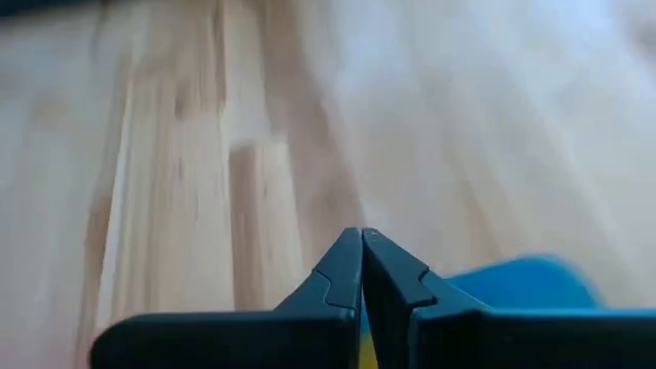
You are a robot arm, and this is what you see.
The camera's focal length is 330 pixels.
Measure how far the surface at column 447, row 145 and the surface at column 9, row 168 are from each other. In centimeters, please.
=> 32.7 cm
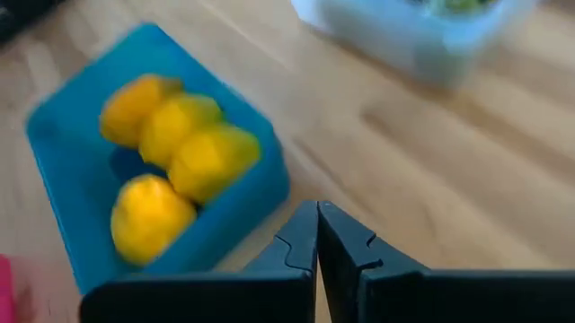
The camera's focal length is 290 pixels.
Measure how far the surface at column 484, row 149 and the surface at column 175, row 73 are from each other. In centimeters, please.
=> 25.0 cm
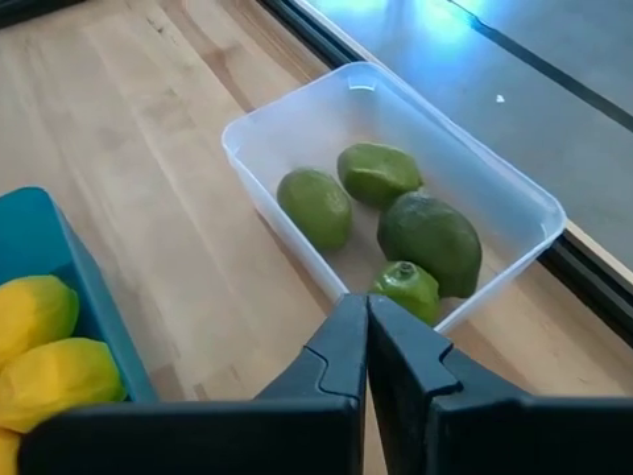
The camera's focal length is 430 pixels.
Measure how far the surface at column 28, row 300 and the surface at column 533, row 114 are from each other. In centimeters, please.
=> 172.3 cm
